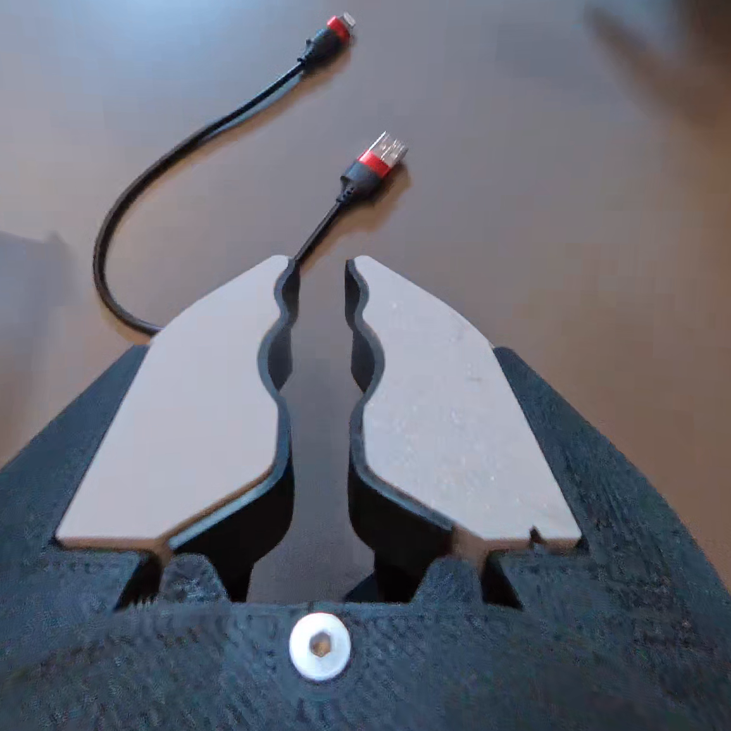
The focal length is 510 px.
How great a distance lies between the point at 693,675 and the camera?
0.060 meters

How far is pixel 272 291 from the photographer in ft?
0.354

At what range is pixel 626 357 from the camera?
0.709 ft

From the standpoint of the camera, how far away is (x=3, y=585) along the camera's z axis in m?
0.059

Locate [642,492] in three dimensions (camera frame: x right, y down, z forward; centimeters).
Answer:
(3.7, 1.6, 7.6)

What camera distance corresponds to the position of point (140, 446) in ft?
0.245

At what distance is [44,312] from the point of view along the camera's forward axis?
163 mm

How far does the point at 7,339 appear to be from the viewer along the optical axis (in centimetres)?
15.9

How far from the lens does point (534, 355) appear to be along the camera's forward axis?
206 millimetres

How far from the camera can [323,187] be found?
19.1cm
